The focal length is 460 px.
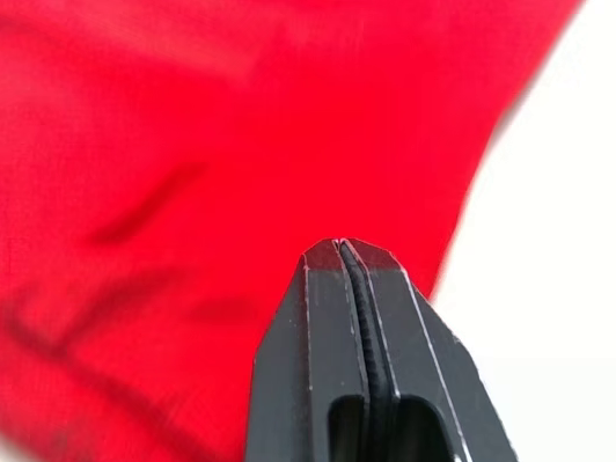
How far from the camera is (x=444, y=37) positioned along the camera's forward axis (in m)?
0.15

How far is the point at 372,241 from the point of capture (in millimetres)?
112

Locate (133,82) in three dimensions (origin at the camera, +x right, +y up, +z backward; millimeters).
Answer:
(-59, 50, -150)

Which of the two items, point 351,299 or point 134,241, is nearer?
point 351,299

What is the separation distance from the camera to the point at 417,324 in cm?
6.6

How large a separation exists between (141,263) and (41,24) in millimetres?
128

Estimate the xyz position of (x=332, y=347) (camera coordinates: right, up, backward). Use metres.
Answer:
(0.003, -0.015, -0.061)

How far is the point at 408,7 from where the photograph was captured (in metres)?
0.15

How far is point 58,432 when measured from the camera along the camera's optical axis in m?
0.09

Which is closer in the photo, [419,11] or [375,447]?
[375,447]

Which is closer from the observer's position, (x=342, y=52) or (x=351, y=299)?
(x=351, y=299)

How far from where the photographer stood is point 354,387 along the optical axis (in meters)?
0.06

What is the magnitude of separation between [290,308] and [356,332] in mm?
11

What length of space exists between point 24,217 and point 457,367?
4.81 inches

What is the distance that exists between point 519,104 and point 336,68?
5.7 cm

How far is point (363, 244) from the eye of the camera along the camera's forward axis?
85 millimetres

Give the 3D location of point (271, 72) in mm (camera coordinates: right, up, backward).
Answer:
(-12, 51, -146)

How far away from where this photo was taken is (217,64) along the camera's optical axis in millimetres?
148

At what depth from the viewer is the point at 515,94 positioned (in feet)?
0.45

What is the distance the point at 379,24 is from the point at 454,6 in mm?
26

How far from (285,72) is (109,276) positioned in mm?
83
